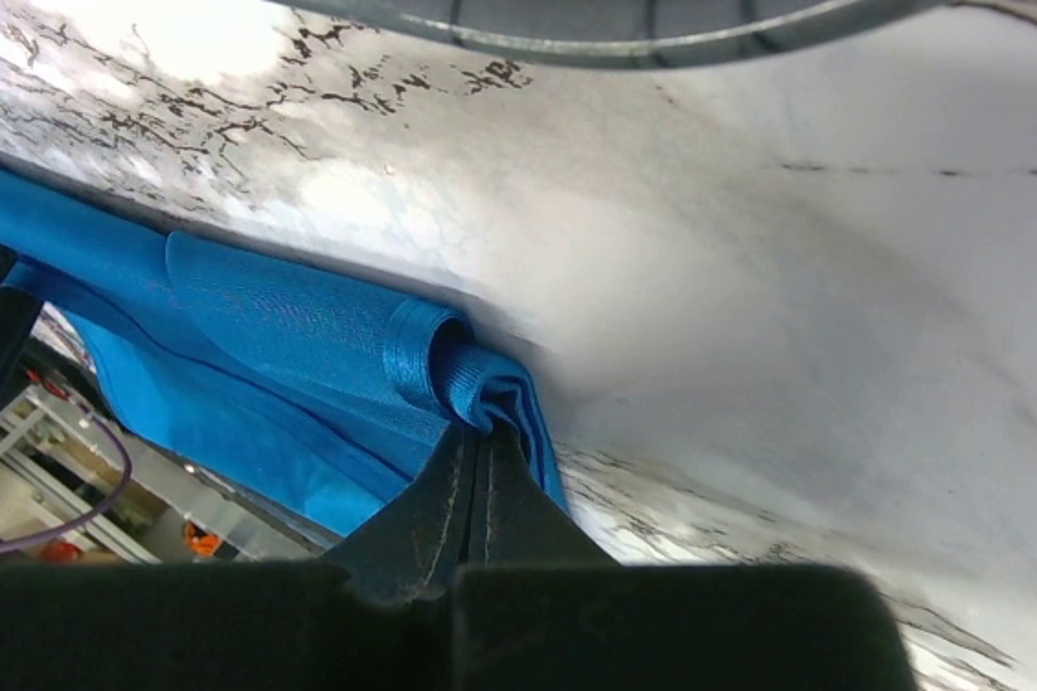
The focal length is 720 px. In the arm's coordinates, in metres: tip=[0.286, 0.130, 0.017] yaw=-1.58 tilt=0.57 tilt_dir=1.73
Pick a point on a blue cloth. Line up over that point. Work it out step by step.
Blue cloth: at (363, 394)
Where the gripper would land: (497, 417)
Offset right in the picture ≈ -0.023 m
Offset up in the picture ≈ 0.009 m
Picture right, in the arm's axes = (cos(yaw), sin(yaw)) = (cos(-1.58), sin(-1.58)) = (-0.009, -1.000)
Picture up, in the arm's axes = (-sin(yaw), cos(yaw)) = (1.000, -0.009)
Move = offset right × picture right + offset up × picture up = -0.023 × (-0.009, -1.000) + 0.009 × (1.000, -0.009) = (0.009, 0.023) m
New position = tip + move = (0.286, 0.130) + (0.009, 0.023) = (0.295, 0.153) m
Length of the move = √(0.009² + 0.023²) = 0.025 m
Lined up to begin with (within 0.02 m)? 0.025 ≥ 0.02, so no
